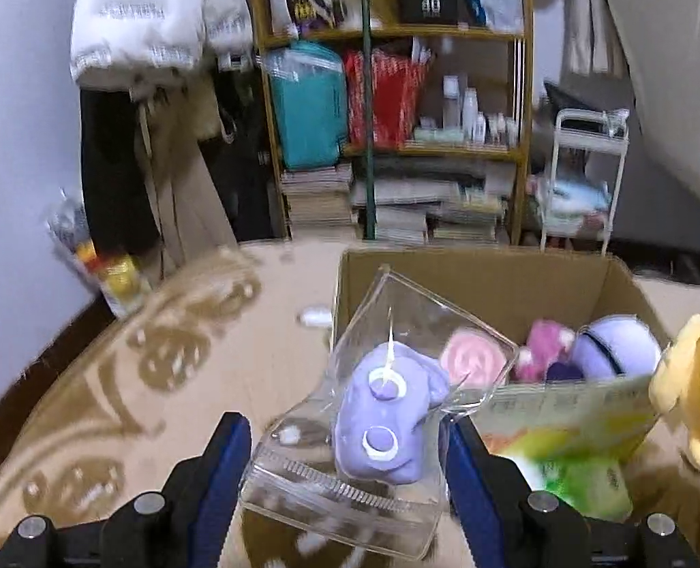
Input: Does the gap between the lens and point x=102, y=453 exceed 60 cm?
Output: no
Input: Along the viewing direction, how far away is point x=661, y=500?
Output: 23.4 cm
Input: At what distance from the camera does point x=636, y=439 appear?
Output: 25.2 cm
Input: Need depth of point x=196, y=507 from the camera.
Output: 7.0 cm
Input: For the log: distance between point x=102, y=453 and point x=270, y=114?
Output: 95.8 cm
